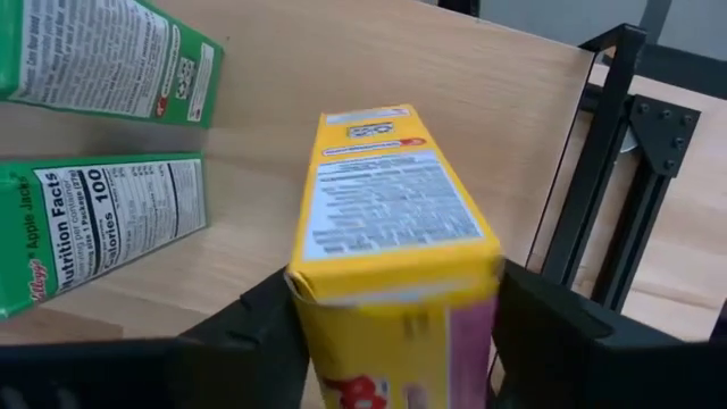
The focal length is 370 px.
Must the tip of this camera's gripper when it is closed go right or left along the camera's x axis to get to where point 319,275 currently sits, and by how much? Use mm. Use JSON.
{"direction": "left", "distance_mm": 21}

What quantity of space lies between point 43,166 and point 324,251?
85 millimetres

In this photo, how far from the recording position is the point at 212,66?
0.594ft

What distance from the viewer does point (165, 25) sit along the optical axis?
0.132 meters

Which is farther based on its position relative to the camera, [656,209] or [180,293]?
[656,209]

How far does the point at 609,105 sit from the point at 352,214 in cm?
14.7

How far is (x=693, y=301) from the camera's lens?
0.357 m

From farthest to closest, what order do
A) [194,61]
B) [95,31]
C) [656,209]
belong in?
[656,209]
[194,61]
[95,31]

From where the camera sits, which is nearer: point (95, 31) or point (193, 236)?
point (95, 31)

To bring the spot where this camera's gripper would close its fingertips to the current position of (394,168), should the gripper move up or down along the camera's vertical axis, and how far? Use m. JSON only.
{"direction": "up", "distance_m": 0.029}

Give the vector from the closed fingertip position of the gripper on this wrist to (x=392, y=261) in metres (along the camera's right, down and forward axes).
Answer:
(-0.007, -0.007, -0.037)

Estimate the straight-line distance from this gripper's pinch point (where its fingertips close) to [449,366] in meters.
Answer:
0.032

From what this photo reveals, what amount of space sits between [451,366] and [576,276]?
1.043ft

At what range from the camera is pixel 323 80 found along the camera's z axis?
19.5cm

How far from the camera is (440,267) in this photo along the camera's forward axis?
0.073 meters

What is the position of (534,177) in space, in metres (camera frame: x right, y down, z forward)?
(0.089, -0.015, 0.201)

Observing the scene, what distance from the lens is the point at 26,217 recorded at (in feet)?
0.302

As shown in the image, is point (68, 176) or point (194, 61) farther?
point (194, 61)

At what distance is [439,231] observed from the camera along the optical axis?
7.9cm

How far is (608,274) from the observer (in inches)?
13.47

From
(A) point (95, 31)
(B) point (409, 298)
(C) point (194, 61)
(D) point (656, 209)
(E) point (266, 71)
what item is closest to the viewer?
(B) point (409, 298)

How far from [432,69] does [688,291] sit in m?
0.355

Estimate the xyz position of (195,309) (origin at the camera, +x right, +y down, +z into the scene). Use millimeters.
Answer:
(-101, 60, 210)

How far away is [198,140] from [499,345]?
179 mm

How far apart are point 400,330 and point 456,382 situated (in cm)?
2.3

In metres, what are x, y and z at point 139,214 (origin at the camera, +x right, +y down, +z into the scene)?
(-0.086, 0.004, 0.136)

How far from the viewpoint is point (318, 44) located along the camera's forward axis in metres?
0.192
